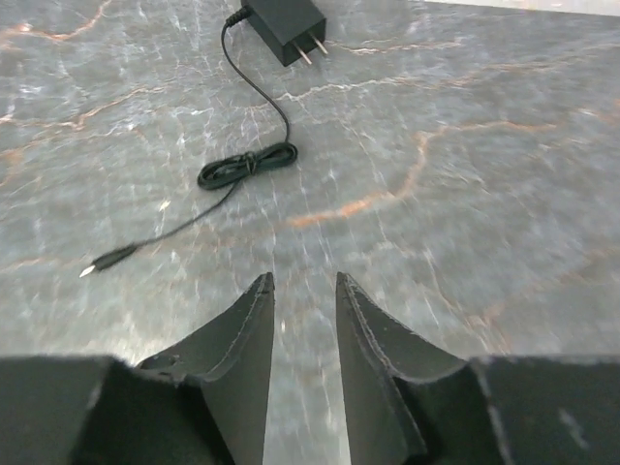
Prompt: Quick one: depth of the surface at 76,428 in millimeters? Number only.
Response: 31

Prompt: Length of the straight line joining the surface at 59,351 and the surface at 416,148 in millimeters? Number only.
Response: 256

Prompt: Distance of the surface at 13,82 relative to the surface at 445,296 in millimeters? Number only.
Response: 317

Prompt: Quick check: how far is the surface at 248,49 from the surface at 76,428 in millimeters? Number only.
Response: 291

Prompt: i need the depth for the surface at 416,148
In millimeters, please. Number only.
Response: 275

